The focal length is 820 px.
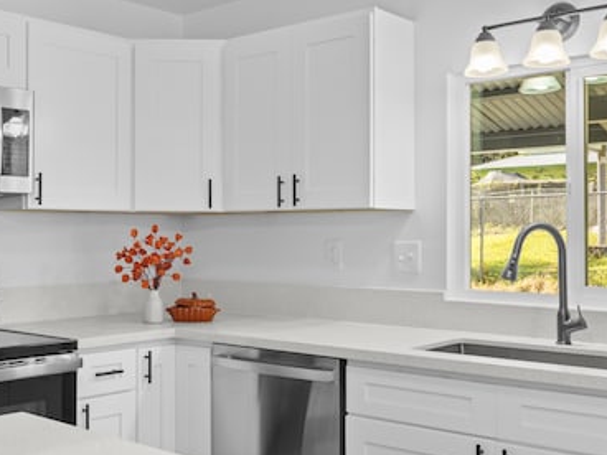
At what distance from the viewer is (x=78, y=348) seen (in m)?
2.99

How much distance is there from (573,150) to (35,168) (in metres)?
2.07

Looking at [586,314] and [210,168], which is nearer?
[586,314]

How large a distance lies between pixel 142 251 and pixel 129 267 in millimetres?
475

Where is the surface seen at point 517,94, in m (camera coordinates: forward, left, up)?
(3.29, -0.83, 0.52)

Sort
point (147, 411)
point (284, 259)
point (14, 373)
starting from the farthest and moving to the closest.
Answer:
point (284, 259), point (147, 411), point (14, 373)

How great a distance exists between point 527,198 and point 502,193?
10 centimetres

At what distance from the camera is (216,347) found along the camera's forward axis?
3.24 meters

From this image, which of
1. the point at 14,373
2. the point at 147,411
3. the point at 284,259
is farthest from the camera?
the point at 284,259

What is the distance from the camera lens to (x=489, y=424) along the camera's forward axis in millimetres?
2528

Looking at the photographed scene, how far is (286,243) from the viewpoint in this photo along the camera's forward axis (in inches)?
153

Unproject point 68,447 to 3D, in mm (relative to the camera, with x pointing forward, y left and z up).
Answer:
(1436, 420, -394)

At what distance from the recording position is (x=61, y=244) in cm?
371

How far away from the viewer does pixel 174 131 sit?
366cm

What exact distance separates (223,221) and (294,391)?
1.35 metres

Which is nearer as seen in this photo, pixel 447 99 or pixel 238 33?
pixel 447 99

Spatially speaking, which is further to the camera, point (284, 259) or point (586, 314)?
point (284, 259)

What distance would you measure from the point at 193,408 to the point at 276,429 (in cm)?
44

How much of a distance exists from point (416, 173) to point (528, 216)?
18.9 inches

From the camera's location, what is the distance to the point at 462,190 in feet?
11.1

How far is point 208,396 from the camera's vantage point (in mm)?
3260

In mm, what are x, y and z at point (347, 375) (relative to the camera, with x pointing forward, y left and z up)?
(2848, -148, -507)

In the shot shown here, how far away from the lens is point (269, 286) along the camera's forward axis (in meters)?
3.89
